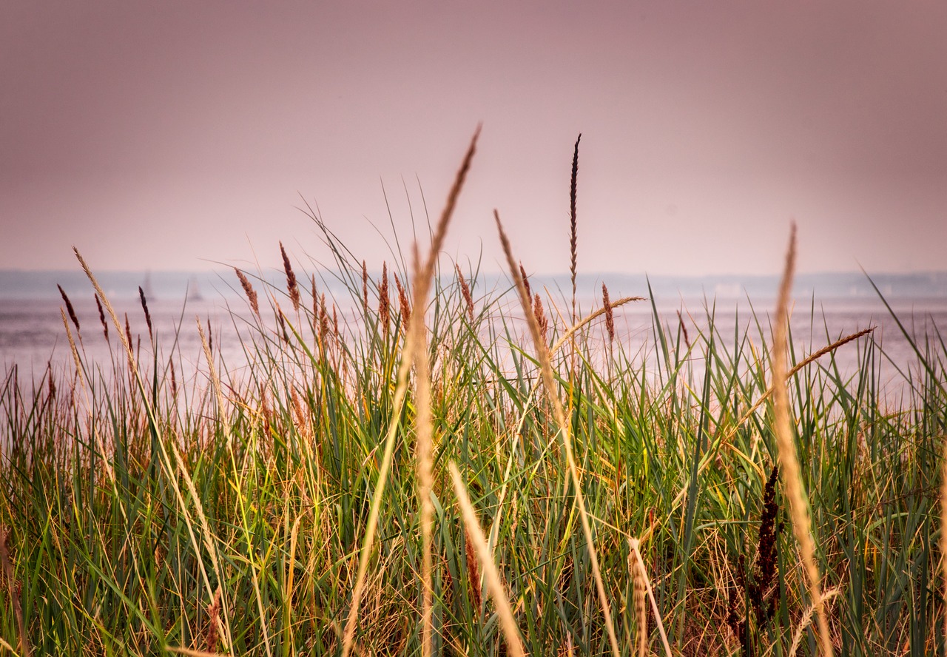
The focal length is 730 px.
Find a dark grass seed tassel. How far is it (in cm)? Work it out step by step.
Location: (573, 226)
Endpoints: (573, 322), (581, 132)
Apparent span = sqrt((581 - 573)**2 + (322 - 132)**2) = 190 px
Actual span ~ 28.7 cm
Depth = focal length * actual span / apparent span = 730 * 28.7 / 190 = 110.3 cm
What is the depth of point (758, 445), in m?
1.217
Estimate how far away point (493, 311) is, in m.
1.442
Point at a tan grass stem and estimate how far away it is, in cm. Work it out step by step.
Location: (164, 454)
Endpoints: (73, 247), (229, 645)
Apparent span = sqrt((229 - 73)**2 + (645 - 247)**2) = 427 px
Actual span ~ 43.5 cm
Depth = focal length * actual span / apparent span = 730 * 43.5 / 427 = 74.4 cm
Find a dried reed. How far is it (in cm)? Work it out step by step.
Location: (290, 280)
Endpoints: (281, 243), (297, 311)
Apparent span = sqrt((297 - 281)**2 + (311 - 243)**2) = 70 px
Actual span ~ 11.5 cm
Depth = focal length * actual span / apparent span = 730 * 11.5 / 70 = 119.9 cm
